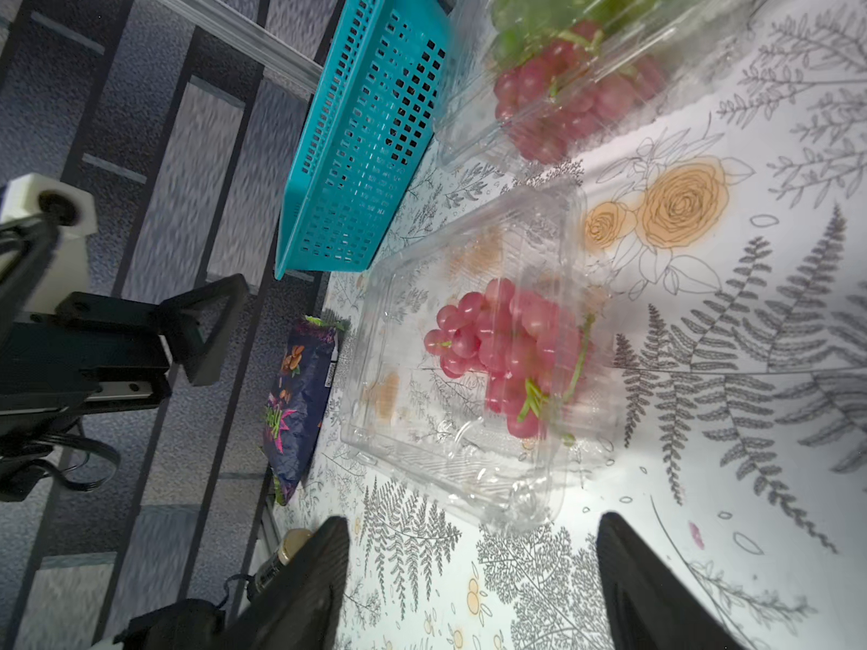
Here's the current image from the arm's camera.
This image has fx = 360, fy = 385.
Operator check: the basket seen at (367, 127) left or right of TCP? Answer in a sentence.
For alignment with the basket seen at (367, 127), the direction of travel is left.
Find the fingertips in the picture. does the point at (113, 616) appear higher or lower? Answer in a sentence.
In the picture, the point at (113, 616) appears lower than the fingertips.
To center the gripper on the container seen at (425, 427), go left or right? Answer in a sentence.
To grasp the container seen at (425, 427), the jaws have to slide left.
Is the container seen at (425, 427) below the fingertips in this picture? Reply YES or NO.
NO.
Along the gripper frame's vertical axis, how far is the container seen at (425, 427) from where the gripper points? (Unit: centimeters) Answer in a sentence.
For the arm to point straight at the container seen at (425, 427), its up/down shift in the gripper's own frame is 11.3 cm down.
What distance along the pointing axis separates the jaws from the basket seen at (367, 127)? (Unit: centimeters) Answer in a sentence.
The gripper's remaining advance to be level with the basket seen at (367, 127) is 36.6 cm.
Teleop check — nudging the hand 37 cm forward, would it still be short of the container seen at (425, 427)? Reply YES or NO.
NO
